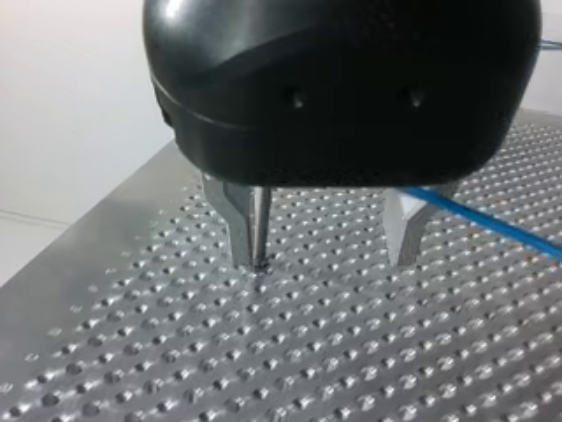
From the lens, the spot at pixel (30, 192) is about 61 inches away.
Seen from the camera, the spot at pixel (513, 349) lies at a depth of 12 inches.
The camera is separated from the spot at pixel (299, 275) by 14 inches.
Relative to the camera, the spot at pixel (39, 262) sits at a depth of 13 inches.
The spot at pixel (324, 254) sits 15 inches from the camera.
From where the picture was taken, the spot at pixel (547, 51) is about 43 inches away.
